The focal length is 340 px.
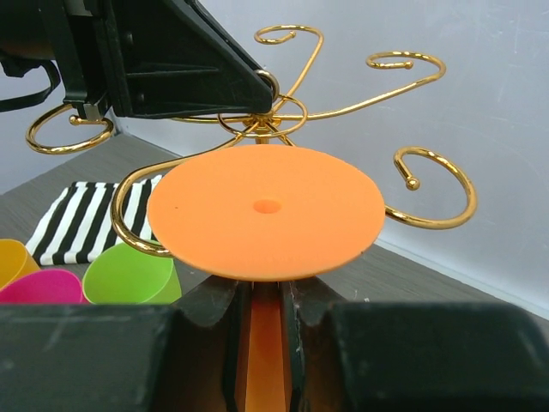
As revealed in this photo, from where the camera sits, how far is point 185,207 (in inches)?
3.95

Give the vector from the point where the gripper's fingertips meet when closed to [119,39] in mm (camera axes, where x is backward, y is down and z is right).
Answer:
(-7, -98, -68)

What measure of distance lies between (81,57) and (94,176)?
63.4cm

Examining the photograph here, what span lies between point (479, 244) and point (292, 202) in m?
0.472

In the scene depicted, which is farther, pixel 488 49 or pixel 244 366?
pixel 488 49

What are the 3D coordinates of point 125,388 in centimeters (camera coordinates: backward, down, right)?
(-3.0, 1.6, -1.3)

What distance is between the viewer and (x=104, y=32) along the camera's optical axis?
15.2 centimetres

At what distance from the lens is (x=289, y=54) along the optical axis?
0.484 meters

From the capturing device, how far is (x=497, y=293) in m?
0.481

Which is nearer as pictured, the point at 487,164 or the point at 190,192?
the point at 190,192

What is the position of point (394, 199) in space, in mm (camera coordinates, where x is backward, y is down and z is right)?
(-517, -16, 191)

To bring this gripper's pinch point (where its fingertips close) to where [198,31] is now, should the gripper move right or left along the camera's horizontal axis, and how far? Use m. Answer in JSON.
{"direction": "left", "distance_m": 0.033}

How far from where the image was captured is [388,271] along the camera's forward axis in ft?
1.679

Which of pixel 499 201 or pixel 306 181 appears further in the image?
pixel 499 201

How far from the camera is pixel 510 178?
402mm

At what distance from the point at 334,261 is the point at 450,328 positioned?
5.4 cm

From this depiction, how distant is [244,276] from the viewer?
83 mm

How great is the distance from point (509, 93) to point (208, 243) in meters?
0.403

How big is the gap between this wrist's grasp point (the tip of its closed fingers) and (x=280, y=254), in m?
0.062

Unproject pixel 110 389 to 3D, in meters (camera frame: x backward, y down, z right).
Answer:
(-0.030, 0.016, -0.014)

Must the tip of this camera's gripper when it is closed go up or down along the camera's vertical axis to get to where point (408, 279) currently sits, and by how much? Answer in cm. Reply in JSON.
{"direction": "down", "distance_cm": 8.6}

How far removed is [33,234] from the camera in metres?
0.578

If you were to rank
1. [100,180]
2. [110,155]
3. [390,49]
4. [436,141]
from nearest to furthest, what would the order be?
[390,49] < [436,141] < [100,180] < [110,155]

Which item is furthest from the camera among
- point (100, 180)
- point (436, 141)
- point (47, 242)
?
point (100, 180)

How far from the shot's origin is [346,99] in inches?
18.49

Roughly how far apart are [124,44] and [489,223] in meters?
0.475
